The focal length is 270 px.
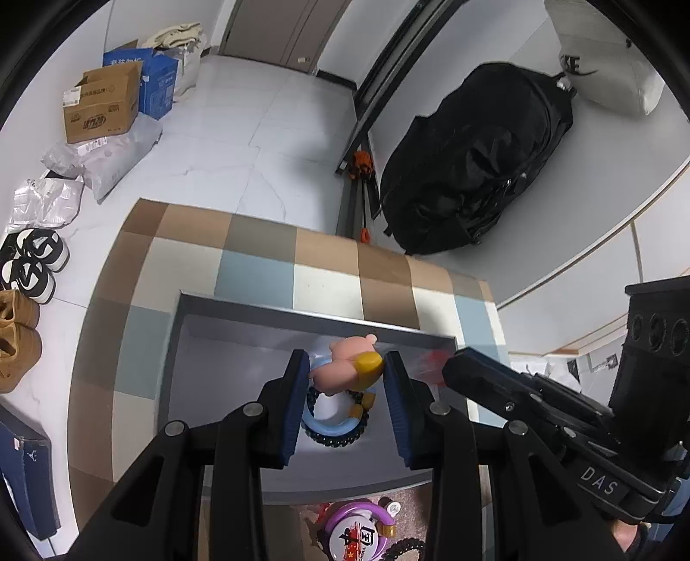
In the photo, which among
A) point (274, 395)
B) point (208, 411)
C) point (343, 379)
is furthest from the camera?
point (208, 411)

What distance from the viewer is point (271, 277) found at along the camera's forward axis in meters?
0.209

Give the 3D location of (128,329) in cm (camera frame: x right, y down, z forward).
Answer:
(-14.7, 2.4, 13.6)

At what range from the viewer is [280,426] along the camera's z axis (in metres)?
0.070

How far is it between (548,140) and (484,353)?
331mm

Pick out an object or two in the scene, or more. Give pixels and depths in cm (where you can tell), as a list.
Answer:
- black backpack [474, 159]: 33.8 cm
- checked cloth [302, 254]: 23.3 cm
- dark bead bracelet [336, 438]
- printed badge [355, 529]
- grey tray [215, 358]: 15.9 cm

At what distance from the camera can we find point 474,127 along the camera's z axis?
327 millimetres

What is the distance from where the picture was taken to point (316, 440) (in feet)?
0.519

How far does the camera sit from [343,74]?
5.398 feet

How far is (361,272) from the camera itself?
253mm

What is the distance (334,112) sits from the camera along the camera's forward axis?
4.461 feet

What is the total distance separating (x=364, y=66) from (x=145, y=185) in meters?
1.947

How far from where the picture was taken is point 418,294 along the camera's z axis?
273 mm

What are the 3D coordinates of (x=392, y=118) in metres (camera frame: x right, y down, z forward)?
(0.211, -0.771, 0.965)

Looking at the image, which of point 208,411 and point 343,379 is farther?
point 208,411

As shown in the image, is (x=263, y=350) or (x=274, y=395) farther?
(x=263, y=350)

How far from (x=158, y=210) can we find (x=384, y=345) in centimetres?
22.1

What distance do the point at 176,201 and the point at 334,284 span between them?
70.3 cm
